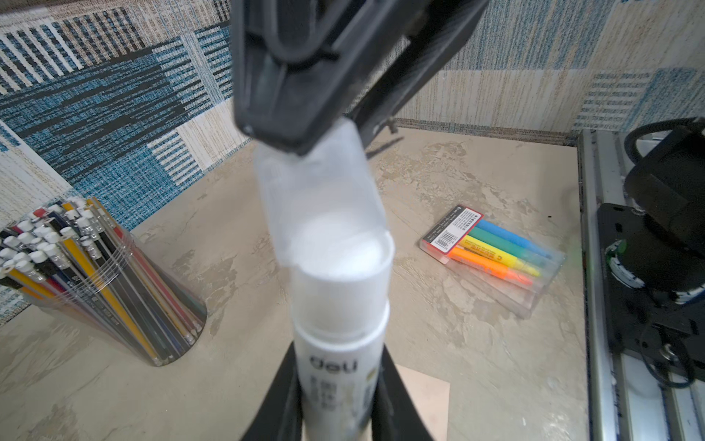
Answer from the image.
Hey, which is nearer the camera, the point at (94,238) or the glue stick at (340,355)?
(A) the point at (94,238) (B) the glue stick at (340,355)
B
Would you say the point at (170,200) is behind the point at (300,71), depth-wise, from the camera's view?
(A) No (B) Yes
B
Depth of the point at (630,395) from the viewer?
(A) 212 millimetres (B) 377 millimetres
A
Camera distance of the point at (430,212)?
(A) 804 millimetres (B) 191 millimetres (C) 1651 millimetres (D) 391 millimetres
D
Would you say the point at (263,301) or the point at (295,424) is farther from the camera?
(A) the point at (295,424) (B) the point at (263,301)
B
